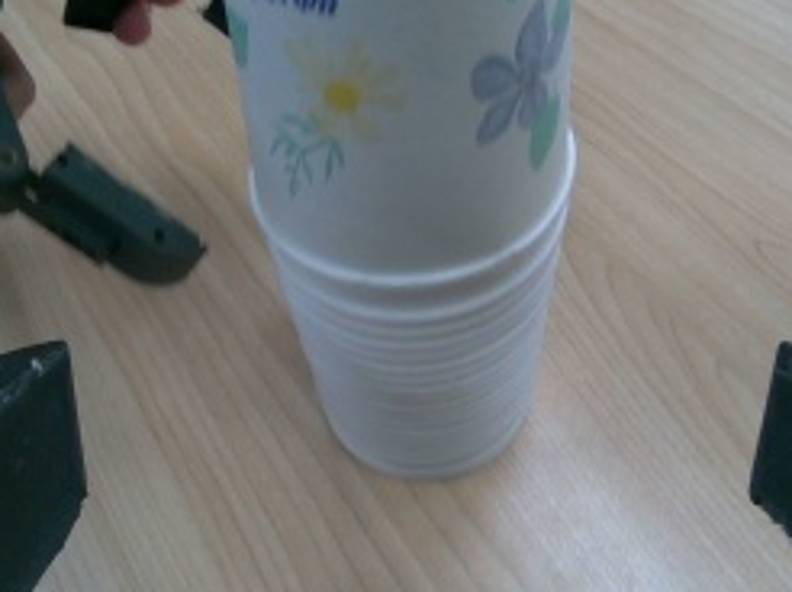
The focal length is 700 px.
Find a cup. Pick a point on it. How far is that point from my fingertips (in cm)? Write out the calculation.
Where the fingertips would meet: pixel (408, 365), depth ≈ 11.2 cm
Cup: pixel (397, 33), depth ≈ 10.1 cm
Forward = object depth − fingertip depth = 10.1 − 11.2 = -1.1 cm
Right of the fingertips ≈ -0.2 cm
Down from the fingertips ≈ -4.9 cm
Distance = √(forward² + right² + down²) = √((-1.1)² + (-0.2)² + (-4.9)²) = 5.0 cm
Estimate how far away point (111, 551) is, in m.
0.232
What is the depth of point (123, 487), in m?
0.244
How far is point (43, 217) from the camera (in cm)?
16.4
